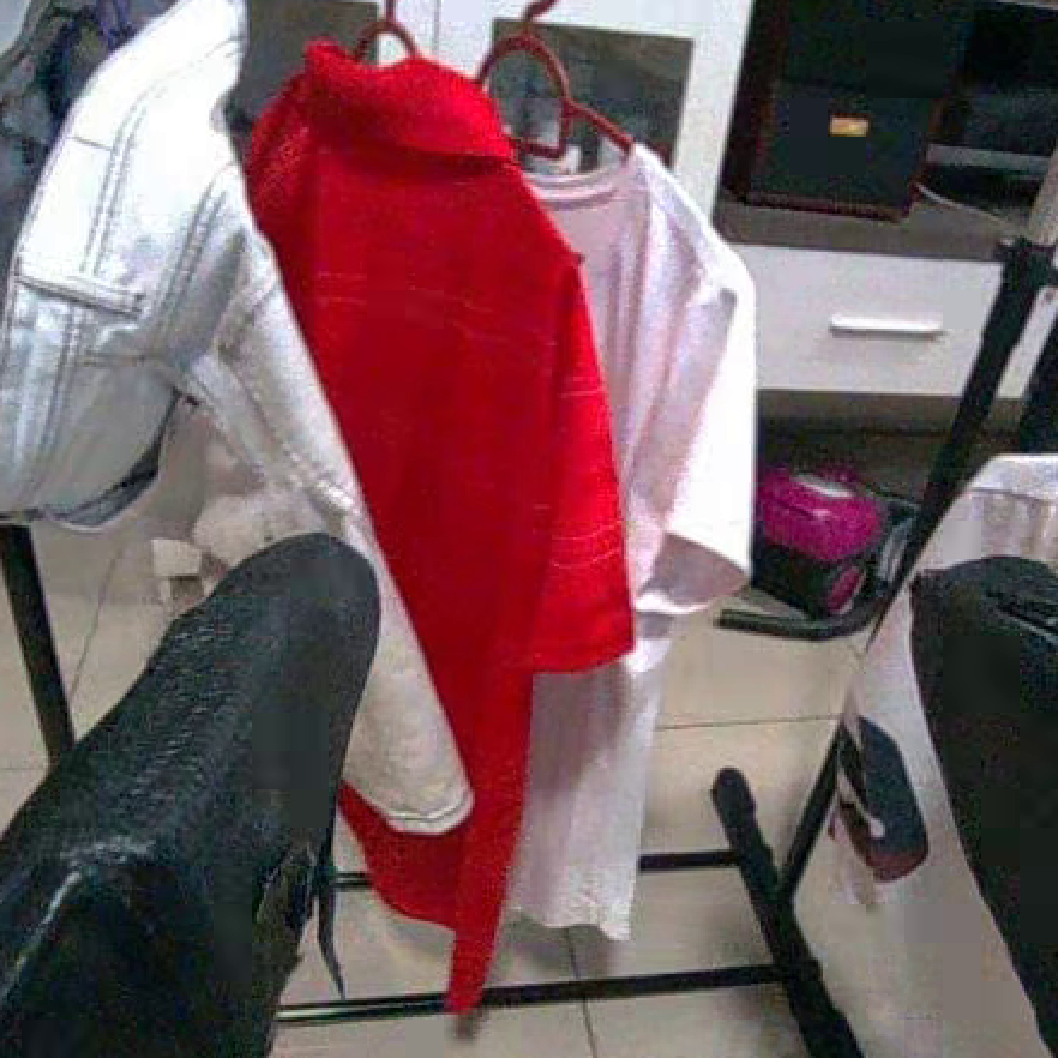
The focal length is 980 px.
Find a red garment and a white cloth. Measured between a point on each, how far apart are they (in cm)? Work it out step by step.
Red garment: at (433, 281), depth: about 56.0 cm
White cloth: at (1056, 509), depth: about 36.0 cm
Difference in the image plane: about 29.0 cm
Depth difference = 56.0 - 36.0 = 20.0 cm
Total distance = sqrt(difference in the image plane^2 + depth difference^2) = sqrt(29.0^2 + 20.0^2) = 35.2 cm
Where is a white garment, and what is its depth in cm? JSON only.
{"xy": [668, 291], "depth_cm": 53.0}
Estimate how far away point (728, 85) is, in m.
1.190
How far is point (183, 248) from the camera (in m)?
0.462
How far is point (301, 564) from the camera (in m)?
0.089
